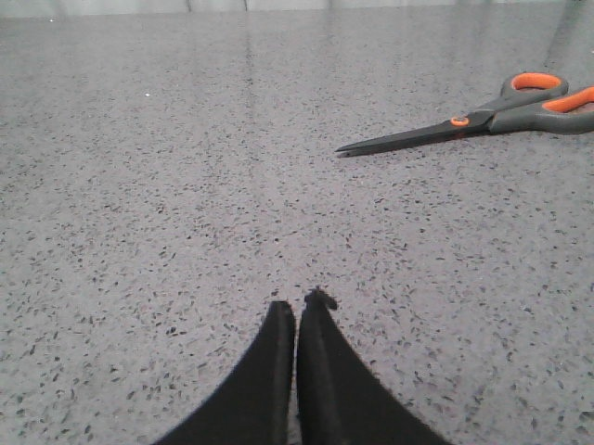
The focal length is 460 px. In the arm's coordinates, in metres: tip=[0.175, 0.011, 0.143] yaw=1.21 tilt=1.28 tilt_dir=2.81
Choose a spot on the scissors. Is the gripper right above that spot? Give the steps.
Scissors: pixel (533, 102)
Where the gripper would land: (301, 419)
Offset right in the image ≈ 0.155 m
Offset up in the image ≈ 0.210 m
Image right, in the arm's axes = (cos(yaw), sin(yaw)) = (cos(1.21), sin(1.21)) = (0.353, 0.936)
Image up, in the arm's axes = (-sin(yaw), cos(yaw)) = (-0.936, 0.353)
Move = offset right * image right + offset up * image up = 0.155 * (0.353, 0.936) + 0.210 * (-0.936, 0.353) = (-0.142, 0.219) m
New position = tip + move = (0.175, 0.011) + (-0.142, 0.219) = (0.033, 0.230) m
Distance to move = sqrt((-0.142)^2 + 0.219^2) = 0.261 m
Lined up (within 0.02 m)? 0.261 >= 0.02, so no
